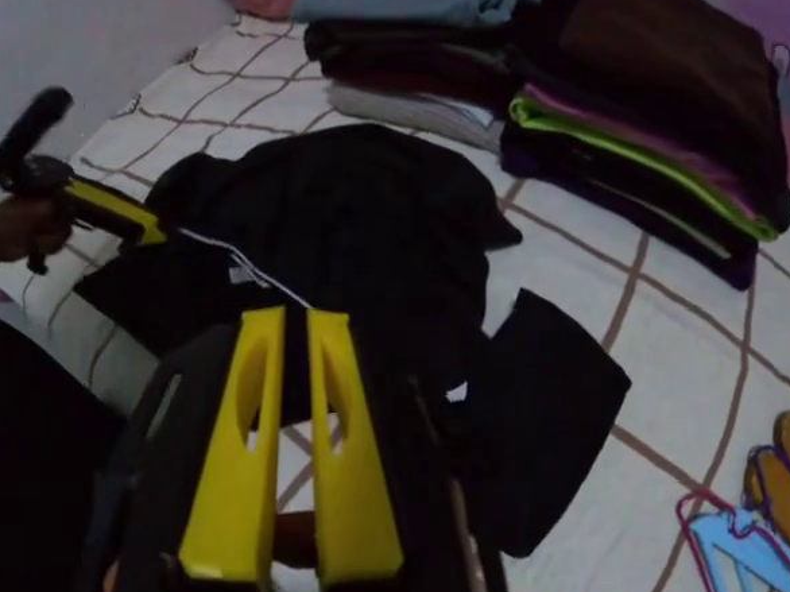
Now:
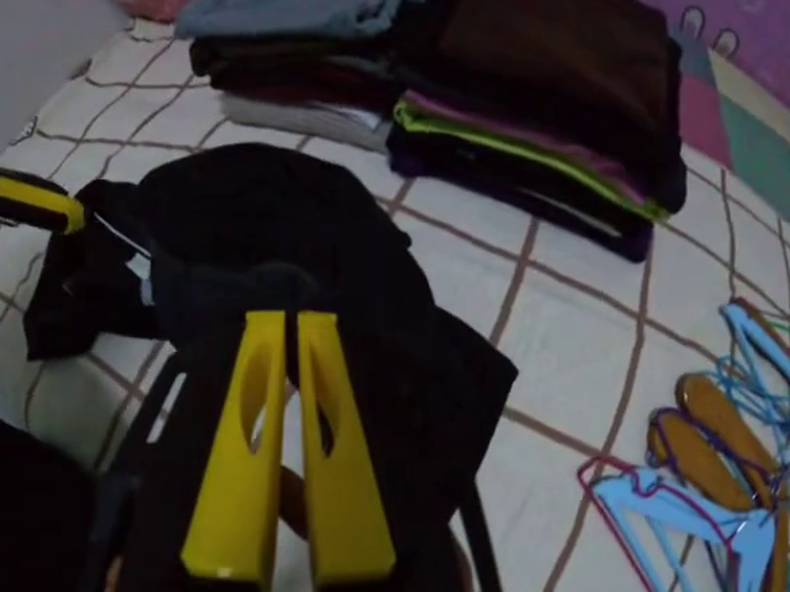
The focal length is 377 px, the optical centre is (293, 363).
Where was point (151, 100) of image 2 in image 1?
[256, 89]
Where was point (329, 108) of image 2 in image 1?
[441, 101]
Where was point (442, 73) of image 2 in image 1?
[563, 68]
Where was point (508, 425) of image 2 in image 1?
[615, 444]
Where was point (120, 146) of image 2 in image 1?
[223, 127]
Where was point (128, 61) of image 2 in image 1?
[234, 53]
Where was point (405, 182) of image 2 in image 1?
[515, 182]
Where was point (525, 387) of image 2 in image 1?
[633, 405]
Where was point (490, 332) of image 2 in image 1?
[602, 340]
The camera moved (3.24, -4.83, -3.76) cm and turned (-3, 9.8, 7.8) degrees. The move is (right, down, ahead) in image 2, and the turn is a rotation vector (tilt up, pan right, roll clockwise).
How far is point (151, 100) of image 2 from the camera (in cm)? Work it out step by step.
In image 1: (256, 89)
Lens distortion: too large to triangulate
Depth ≈ 77.4 cm
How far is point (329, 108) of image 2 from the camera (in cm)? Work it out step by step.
In image 1: (441, 101)
Lens distortion: too large to triangulate
Depth ≈ 53.1 cm
